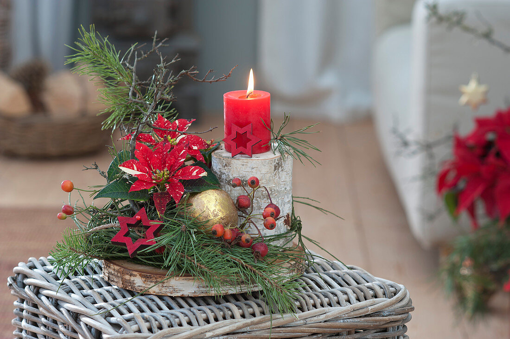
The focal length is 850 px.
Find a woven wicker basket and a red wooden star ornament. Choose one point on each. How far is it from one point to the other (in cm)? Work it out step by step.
Woven wicker basket: at (207, 315), depth ≈ 98.6 cm
Red wooden star ornament: at (135, 223), depth ≈ 102.4 cm
Difference across the image ≈ 13.6 cm
Depth difference = 102.4 - 98.6 = 3.8 cm
Distance = sqrt(difference across the image^2 + depth difference^2) = sqrt(13.6^2 + 3.8^2) = 14.1 cm
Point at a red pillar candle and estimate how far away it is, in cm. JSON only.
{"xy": [249, 114], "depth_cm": 107.4}
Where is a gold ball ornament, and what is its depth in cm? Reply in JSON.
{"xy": [213, 208], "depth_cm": 102.7}
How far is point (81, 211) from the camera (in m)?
1.060
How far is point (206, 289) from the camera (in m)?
1.013
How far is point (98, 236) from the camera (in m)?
1.053
